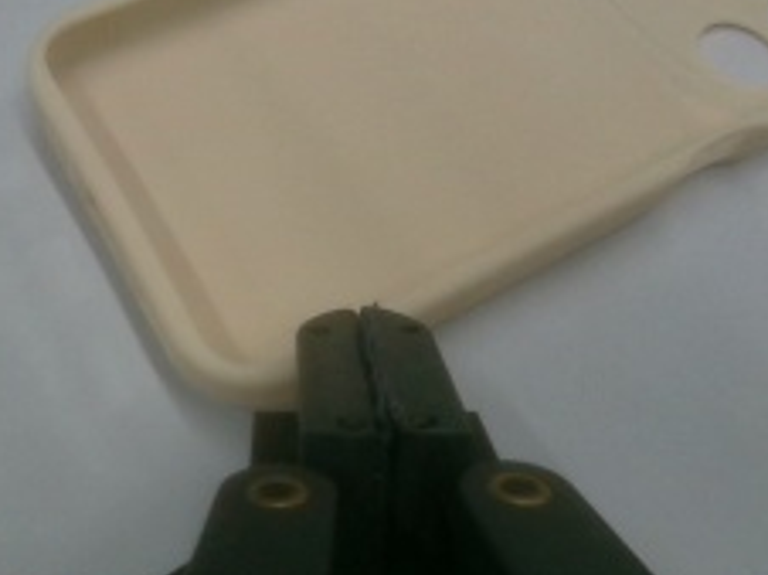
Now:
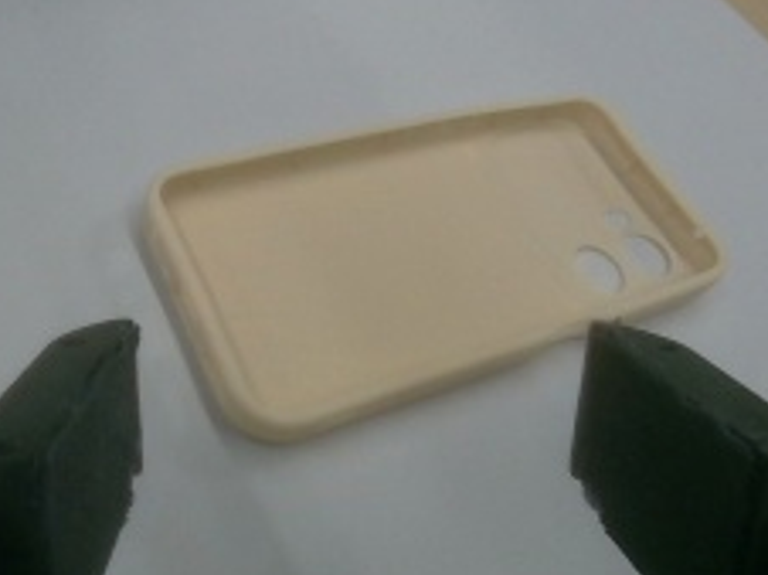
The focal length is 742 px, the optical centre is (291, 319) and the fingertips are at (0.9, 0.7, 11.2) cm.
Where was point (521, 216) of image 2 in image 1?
out of view
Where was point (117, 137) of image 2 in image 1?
out of view
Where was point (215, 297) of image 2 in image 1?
[151, 199]
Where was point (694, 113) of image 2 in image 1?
out of view
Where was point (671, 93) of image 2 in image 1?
out of view
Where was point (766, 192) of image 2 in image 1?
out of view
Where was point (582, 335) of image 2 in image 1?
[731, 157]
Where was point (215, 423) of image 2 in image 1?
[168, 384]
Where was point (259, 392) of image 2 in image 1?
[226, 334]
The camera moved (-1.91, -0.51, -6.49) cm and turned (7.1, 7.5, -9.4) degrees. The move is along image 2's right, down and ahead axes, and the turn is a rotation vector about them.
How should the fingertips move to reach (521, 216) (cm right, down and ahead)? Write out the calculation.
In image 1: out of view, so can't triangulate
Estimated depth: about 23.4 cm
Right of the camera = (x - centre x) * depth / focal length = (521 - 291) * 23.4 / 742 = 7.3 cm
Down from the camera = (y - centre y) * depth / focal length = (216 - 319) * 23.4 / 742 = -3.2 cm
Offset = (right, down, depth) - fingertips = (7.3, -3.2, 23.4) - (0.9, 0.7, 11.2) = (6.4, -3.9, 12.2) cm
Would closing now pinch that exact spot? no
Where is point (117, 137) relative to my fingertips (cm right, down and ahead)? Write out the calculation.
In image 1: out of view, so can't triangulate
Estimated depth: about 21.4 cm
Right of the camera = (x - centre x) * depth / focal length = (117 - 291) * 21.4 / 742 = -5.0 cm
Down from the camera = (y - centre y) * depth / focal length = (137 - 319) * 21.4 / 742 = -5.2 cm
Offset = (right, down, depth) - fingertips = (-5.0, -5.2, 21.4) - (0.9, 0.7, 11.2) = (-5.9, -5.9, 10.2) cm
Would closing now pinch that exact spot? no
